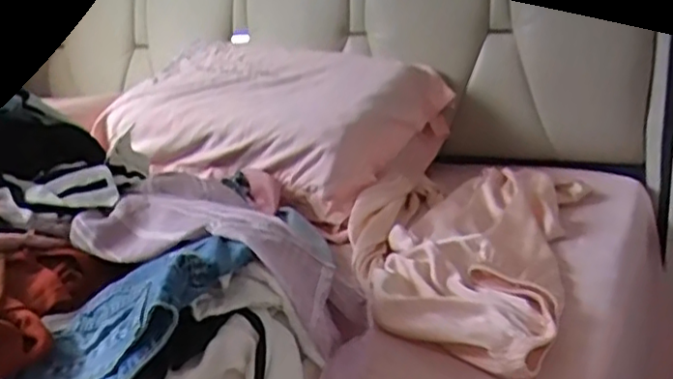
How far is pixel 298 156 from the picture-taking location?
1202 mm

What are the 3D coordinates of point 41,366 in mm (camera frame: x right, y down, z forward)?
(-268, 161, 600)

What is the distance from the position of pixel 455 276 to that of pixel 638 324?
16.55 inches

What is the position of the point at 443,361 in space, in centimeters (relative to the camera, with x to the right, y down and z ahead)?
(11.3, 18.1, 69.8)

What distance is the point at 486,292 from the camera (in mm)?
812

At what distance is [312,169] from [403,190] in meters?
0.188

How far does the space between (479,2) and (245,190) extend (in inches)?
31.84

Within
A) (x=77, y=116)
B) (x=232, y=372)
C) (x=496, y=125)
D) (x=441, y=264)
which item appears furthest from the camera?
(x=77, y=116)

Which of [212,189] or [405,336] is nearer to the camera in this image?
[405,336]

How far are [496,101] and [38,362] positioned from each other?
1.295m

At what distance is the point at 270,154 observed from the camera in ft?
4.025

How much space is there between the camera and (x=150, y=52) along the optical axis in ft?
6.339

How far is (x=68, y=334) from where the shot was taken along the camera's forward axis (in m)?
0.638

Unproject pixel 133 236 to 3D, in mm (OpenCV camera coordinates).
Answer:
(-250, 58, 816)

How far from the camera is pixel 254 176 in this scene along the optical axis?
1185mm

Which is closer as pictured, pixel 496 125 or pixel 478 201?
pixel 478 201

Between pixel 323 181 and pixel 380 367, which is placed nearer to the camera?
pixel 380 367

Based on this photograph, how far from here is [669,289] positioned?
1.122 m

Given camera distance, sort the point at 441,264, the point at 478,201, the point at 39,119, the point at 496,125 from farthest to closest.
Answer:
1. the point at 496,125
2. the point at 478,201
3. the point at 39,119
4. the point at 441,264

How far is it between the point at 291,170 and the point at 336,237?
0.198 meters

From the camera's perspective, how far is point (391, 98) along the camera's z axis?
1.283 metres

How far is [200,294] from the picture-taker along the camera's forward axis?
57.4cm

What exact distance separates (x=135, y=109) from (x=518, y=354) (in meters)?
1.065
